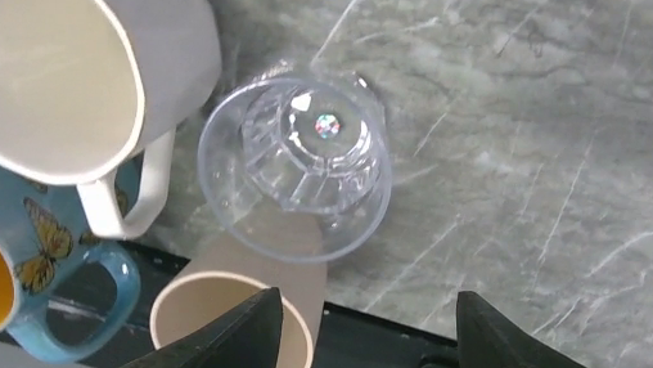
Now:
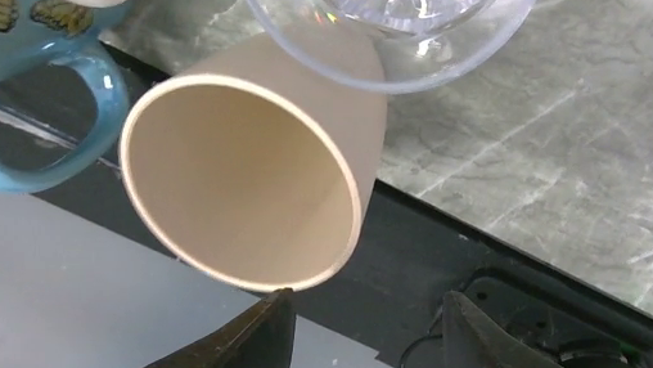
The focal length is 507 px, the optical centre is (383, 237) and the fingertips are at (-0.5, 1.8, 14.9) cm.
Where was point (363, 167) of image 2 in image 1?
[310, 310]
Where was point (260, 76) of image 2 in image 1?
[238, 265]
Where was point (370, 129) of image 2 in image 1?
[314, 284]
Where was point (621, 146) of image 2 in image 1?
[499, 253]
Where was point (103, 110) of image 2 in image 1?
[121, 288]
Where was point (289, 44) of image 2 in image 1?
[254, 243]
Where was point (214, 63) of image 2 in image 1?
[208, 259]
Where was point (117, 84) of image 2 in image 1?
[131, 269]
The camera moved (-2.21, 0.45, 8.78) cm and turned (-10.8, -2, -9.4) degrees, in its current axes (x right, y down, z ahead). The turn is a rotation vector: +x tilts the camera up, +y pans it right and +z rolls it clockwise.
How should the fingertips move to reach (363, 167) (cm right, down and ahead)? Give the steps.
Same point in image 1: (310, 310)
Lens distortion: small
With the camera's turn undone = (310, 310) rotated by (10.8, 2, 9.4) degrees = (325, 203)
Shift in x = 325 - 363 = -38 px
Pixels from centre = 325 - 383 = -58 px
Depth = (focal length * move right - pixels from centre * move ahead) / shift = (507 * (-2.21) - (-58) * 8.78) / (-38) = (-1120.47 - (-509.24)) / (-38) = -611.23 / (-38) = 16.1 cm
Right of the camera = (x - centre x) * depth / focal length = (363 - 383) * 16.1 / 507 = -0.6 cm
Down from the camera = (y - centre y) * depth / focal length = (167 - 237) * 16.1 / 507 = -2.2 cm
Offset = (right, down, depth) - fingertips = (-0.6, -2.2, 16.1) - (-0.5, 1.8, 14.9) = (-0.1, -4.0, 1.2) cm
Between the fingers? no
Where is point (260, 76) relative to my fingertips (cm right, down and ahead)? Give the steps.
Same point in image 1: (238, 265)
Lens distortion: small
With the camera's turn undone = (238, 265) rotated by (10.8, 2, 9.4) degrees = (261, 147)
Shift in y = 147 - 76 = 71 px
Pixels from centre = 147 - 237 = -90 px
Depth = (focal length * move down - pixels from centre * move ahead) / shift = (507 * 0.45 - (-90) * 8.78) / 71 = (228.15 - (-790.2)) / 71 = 1018.35 / 71 = 14.3 cm
Right of the camera = (x - centre x) * depth / focal length = (260 - 383) * 14.3 / 507 = -3.5 cm
Down from the camera = (y - centre y) * depth / focal length = (76 - 237) * 14.3 / 507 = -4.5 cm
Offset = (right, down, depth) - fingertips = (-3.5, -4.5, 14.3) - (-0.5, 1.8, 14.9) = (-3.0, -6.3, -0.6) cm
Between the fingers? no
